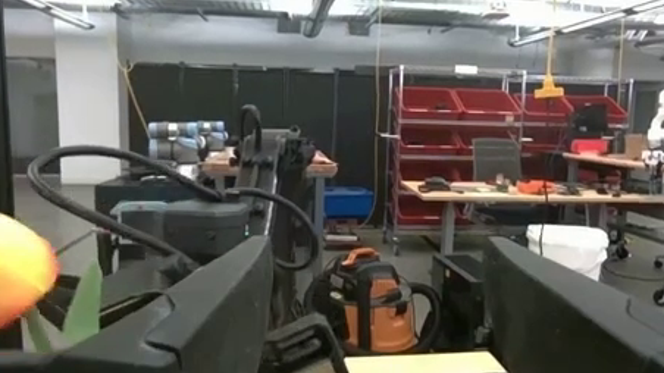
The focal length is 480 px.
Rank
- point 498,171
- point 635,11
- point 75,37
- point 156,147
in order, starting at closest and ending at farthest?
point 156,147
point 498,171
point 635,11
point 75,37

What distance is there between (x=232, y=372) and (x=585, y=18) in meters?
5.926

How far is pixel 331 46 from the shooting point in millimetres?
5224

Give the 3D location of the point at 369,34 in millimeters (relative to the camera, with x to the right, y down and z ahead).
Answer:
(418, -1695, 5225)

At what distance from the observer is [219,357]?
71 mm

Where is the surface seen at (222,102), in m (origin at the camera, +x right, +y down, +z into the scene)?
(-1.115, -0.864, 4.822)

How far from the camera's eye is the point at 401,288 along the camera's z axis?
90.71 inches

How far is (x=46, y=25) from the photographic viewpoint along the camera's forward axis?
5.145 meters

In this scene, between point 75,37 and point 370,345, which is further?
point 75,37

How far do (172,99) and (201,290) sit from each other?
16.687 feet

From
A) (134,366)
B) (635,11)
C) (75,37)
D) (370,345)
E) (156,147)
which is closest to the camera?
(134,366)

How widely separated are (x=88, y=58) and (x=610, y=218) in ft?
17.546

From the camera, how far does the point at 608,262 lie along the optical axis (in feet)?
13.224

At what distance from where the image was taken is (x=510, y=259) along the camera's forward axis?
9.2 cm

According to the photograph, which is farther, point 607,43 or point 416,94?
point 607,43

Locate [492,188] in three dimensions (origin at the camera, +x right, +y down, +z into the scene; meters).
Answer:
(1.164, 0.014, 3.419)

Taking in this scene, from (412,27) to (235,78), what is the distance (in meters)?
2.028

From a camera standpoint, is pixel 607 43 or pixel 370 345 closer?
pixel 370 345

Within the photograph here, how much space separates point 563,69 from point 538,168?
177.2 cm

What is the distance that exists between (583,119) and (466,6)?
1.647 meters

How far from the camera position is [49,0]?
4934mm

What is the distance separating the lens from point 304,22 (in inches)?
204.17

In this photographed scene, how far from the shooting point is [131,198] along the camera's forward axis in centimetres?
257.9
